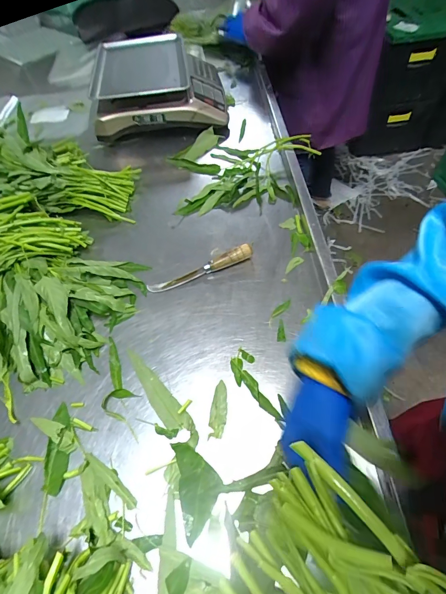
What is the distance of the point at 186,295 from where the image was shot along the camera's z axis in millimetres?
595

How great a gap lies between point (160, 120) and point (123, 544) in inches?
32.07

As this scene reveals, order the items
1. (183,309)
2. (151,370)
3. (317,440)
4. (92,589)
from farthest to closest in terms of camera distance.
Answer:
(183,309)
(151,370)
(92,589)
(317,440)

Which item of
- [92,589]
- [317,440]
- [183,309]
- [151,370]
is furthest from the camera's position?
[183,309]

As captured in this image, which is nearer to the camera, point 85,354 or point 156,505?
point 156,505

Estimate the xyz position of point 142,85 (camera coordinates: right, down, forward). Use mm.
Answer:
(-228, -600, 952)

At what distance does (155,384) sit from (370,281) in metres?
0.340

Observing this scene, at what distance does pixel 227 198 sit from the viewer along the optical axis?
71.7 cm

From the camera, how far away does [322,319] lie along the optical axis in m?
0.343

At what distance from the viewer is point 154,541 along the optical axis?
1.343 ft

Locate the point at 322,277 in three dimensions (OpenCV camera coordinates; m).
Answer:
(0.177, -0.034, 0.601)

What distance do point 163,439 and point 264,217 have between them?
45.7cm

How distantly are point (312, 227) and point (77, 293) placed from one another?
0.437m

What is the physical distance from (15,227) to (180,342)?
380 mm

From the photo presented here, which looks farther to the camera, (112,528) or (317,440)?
(112,528)

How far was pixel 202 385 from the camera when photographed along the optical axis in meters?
0.509

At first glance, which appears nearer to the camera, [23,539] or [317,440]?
[317,440]

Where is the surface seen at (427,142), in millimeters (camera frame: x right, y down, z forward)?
(1148, -871, 1892)

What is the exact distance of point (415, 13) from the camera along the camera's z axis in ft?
4.661

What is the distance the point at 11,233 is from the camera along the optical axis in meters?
0.603

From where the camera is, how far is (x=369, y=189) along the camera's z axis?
1813mm

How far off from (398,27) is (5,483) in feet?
6.328

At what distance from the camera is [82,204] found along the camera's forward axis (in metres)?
0.704
